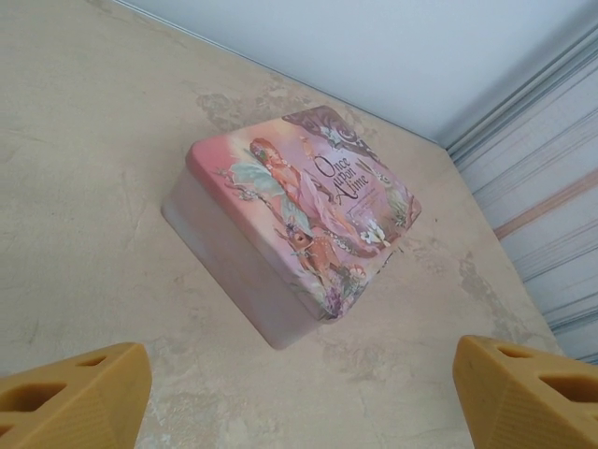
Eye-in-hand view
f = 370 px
Ignoring left-right and up-down, how far ahead of the fingers along the tool axis is the pink tin at 299,233?
19.4 cm
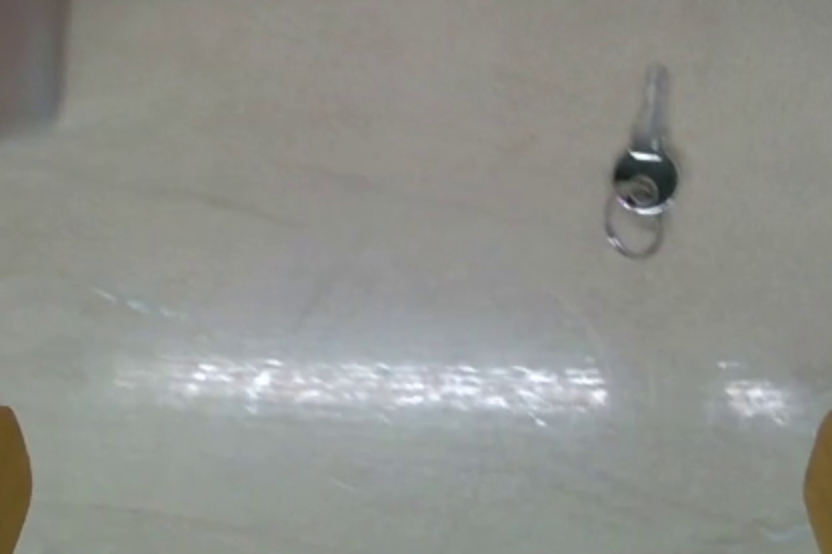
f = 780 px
Ignoring left-right and up-down, how far ahead of the fingers along the tool axis is the small silvery key at 645,167?
8.2 cm
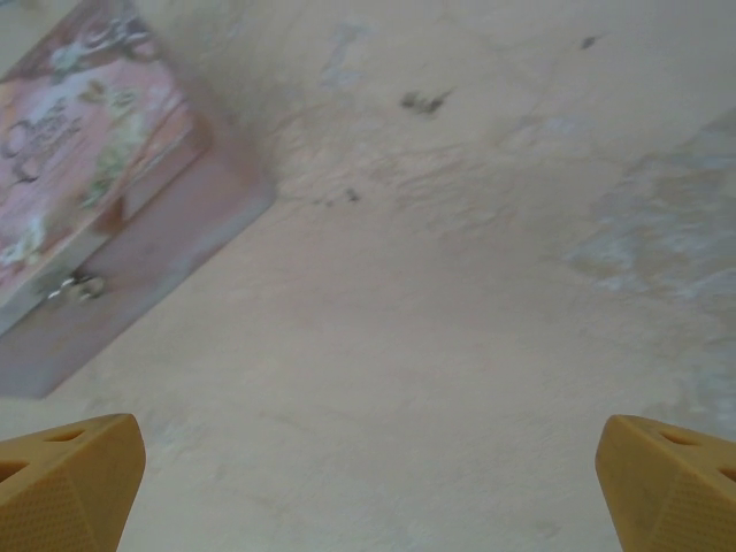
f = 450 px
Ignoring left-right and up-down, how far ahead of the fingers along the tool axis is the small metal clasp at 71,288?
15.8 cm
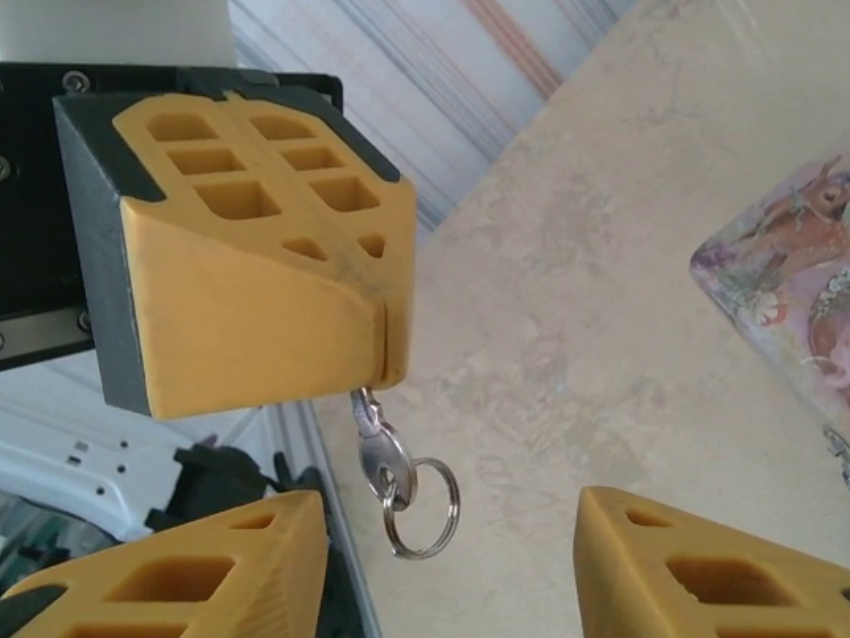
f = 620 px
Ignoring left-right and up-down, how far ahead of the fingers along the tool axis is the pink tin at 846,297?
15.2 cm
